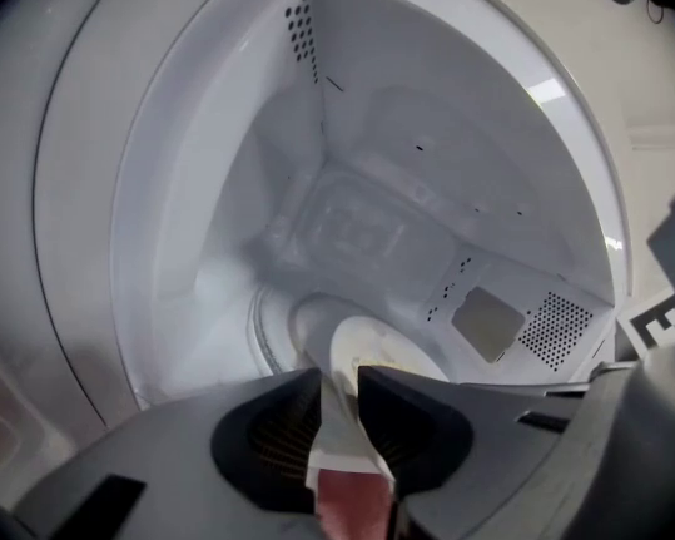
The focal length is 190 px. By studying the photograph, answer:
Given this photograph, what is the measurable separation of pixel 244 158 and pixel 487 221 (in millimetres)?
266

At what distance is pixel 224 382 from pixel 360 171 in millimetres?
293

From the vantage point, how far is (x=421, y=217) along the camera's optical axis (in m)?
0.299

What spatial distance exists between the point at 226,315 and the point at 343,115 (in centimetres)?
18.4

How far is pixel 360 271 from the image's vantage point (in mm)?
334

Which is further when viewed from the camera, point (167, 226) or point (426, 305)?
point (426, 305)

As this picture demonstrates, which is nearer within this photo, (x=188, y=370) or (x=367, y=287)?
(x=188, y=370)

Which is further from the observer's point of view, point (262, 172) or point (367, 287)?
point (367, 287)

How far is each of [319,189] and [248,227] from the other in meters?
0.151

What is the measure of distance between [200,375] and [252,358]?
34 millimetres

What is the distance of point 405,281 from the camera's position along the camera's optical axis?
34.0 centimetres

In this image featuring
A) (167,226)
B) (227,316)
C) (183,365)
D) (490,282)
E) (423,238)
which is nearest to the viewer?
(167,226)

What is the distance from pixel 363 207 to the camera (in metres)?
0.297

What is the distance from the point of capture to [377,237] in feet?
1.030

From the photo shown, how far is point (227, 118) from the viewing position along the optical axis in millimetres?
44

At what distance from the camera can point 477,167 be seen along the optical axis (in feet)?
0.432

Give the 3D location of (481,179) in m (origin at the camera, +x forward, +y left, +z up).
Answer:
(0.143, -0.134, 0.084)

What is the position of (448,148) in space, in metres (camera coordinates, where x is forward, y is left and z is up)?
(0.131, -0.093, 0.102)

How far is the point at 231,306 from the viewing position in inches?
5.45

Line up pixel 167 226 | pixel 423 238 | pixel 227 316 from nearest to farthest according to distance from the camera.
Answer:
pixel 167 226 → pixel 227 316 → pixel 423 238

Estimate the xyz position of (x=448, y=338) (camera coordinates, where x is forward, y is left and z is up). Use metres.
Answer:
(0.256, -0.171, -0.104)

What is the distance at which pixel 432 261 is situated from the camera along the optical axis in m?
0.326

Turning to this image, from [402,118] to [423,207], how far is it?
179 millimetres
